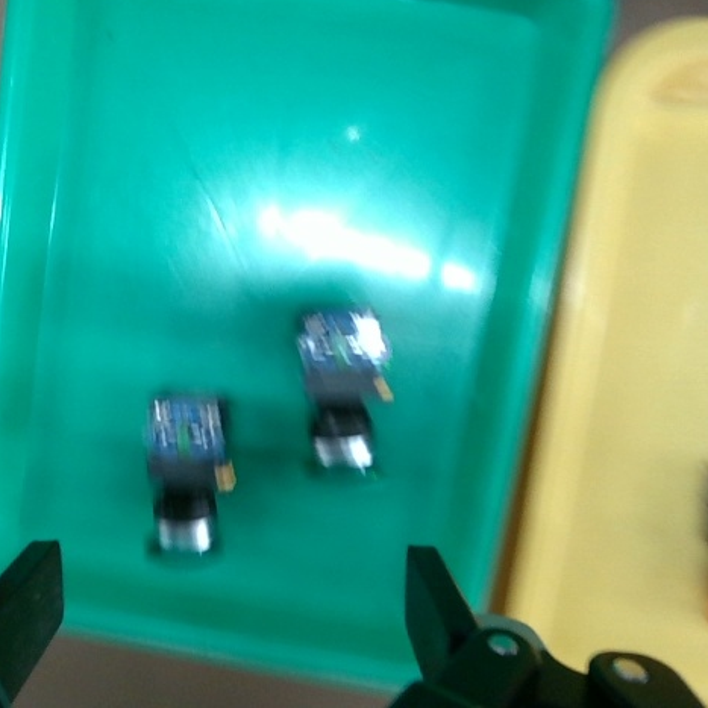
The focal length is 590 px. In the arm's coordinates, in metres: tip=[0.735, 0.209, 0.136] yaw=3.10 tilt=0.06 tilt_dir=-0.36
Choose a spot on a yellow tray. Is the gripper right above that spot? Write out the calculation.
Yellow tray: at (649, 400)
Where the gripper would land: (269, 442)
Gap right in the image ≈ 0.181 m
Gap up in the image ≈ 0.022 m
Image right, in the arm's axes = (cos(yaw), sin(yaw)) = (cos(3.10), sin(3.10)) = (-0.999, 0.042)
Image up, in the arm's axes = (-sin(yaw), cos(yaw)) = (-0.042, -0.999)
Move = gap right × image right + gap up × image up = 0.181 × (-0.999, 0.042) + 0.022 × (-0.042, -0.999) = (-0.182, -0.014) m
Target = tip + move = (0.735, 0.209) + (-0.182, -0.014) = (0.553, 0.195) m
Distance to move = √((-0.182)² + (-0.014)²) = 0.183 m
Lined up (within 0.02 m)? 0.183 ≥ 0.02, so no
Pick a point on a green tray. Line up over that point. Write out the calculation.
Green tray: at (232, 155)
Where the gripper would land: (269, 442)
Gap right in the image ≈ -0.016 m
Gap up in the image ≈ 0.138 m
Image right, in the arm's axes = (cos(yaw), sin(yaw)) = (cos(3.10), sin(3.10)) = (-0.999, 0.042)
Image up, in the arm's axes = (-sin(yaw), cos(yaw)) = (-0.042, -0.999)
Move = gap right × image right + gap up × image up = -0.016 × (-0.999, 0.042) + 0.138 × (-0.042, -0.999) = (0.010, -0.139) m
Target = tip + move = (0.735, 0.209) + (0.010, -0.139) = (0.745, 0.070) m
Distance to move = √(0.010² + (-0.139)²) = 0.139 m
Already lined up (within 0.02 m)? 0.139 ≥ 0.02, so no
